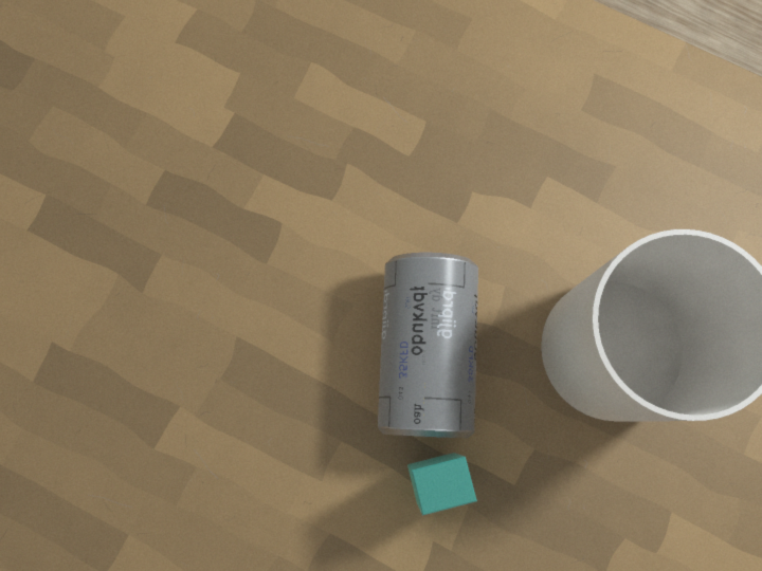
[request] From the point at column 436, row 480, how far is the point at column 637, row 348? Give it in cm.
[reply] 19.2
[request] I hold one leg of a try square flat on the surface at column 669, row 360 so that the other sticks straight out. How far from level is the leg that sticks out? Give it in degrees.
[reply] 90
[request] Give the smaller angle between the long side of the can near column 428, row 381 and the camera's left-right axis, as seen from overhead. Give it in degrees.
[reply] 87
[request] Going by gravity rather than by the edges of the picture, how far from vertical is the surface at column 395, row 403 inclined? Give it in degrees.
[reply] 47
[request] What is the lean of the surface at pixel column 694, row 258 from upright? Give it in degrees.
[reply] 0
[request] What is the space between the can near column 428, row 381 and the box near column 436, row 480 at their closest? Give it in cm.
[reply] 1.1
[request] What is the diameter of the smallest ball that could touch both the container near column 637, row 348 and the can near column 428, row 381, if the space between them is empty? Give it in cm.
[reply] 5.1
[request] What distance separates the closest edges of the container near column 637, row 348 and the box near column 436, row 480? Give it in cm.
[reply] 8.7
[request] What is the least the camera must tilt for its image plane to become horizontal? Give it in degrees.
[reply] 10
